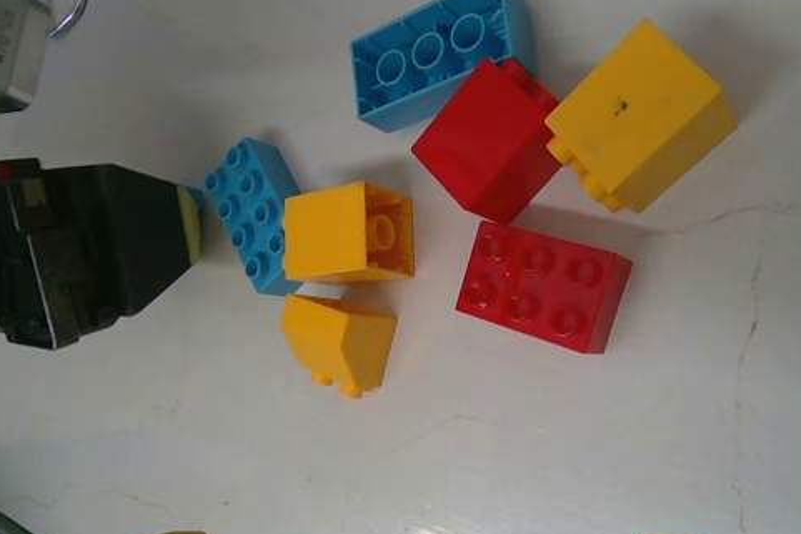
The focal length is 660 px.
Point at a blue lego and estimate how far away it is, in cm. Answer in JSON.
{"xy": [408, 65], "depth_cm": 23.4}
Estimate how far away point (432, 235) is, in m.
0.251
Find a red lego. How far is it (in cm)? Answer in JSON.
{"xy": [553, 290], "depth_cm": 20.4}
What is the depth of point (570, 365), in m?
0.219
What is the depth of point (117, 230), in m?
0.252
